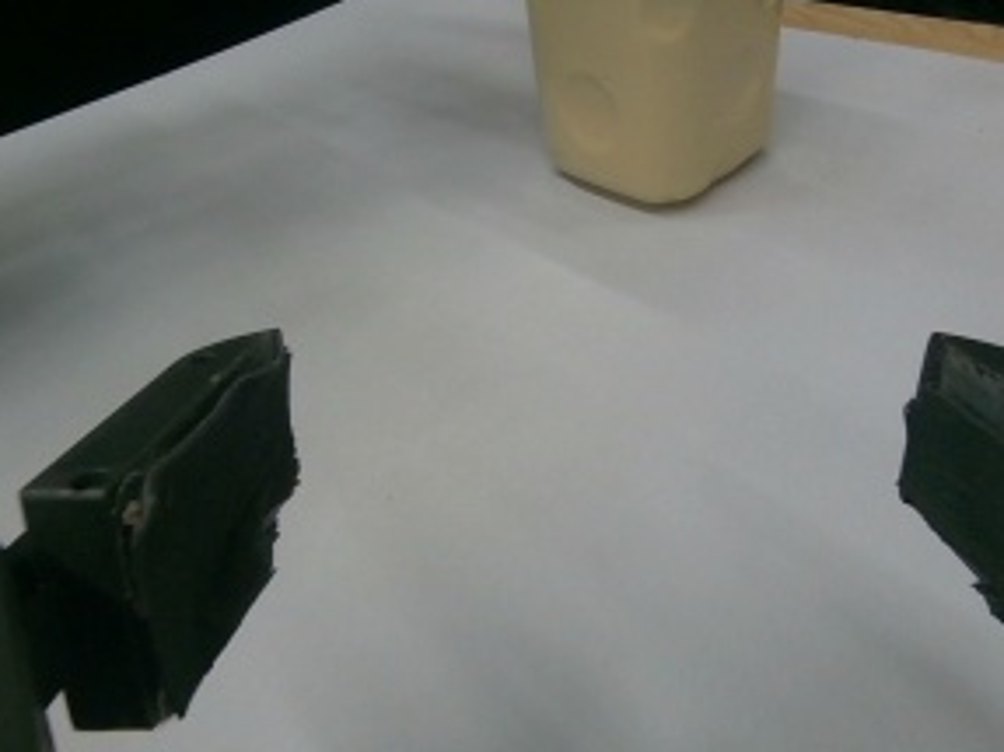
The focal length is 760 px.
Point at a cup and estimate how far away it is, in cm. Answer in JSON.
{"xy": [655, 57], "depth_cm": 27.4}
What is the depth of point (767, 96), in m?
0.32
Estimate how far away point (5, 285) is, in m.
0.36
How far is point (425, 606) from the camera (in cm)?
19.8
